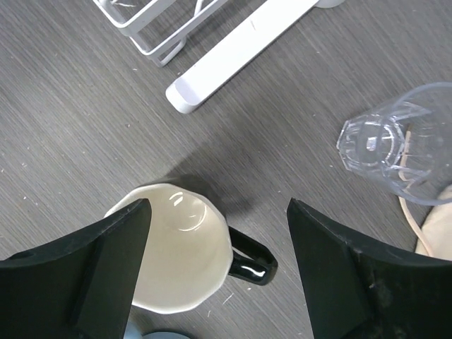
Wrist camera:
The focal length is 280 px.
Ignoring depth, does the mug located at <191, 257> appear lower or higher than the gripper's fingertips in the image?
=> lower
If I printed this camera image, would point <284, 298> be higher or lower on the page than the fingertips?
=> lower
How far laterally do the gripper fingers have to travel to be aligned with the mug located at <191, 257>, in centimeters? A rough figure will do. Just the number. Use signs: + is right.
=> -2
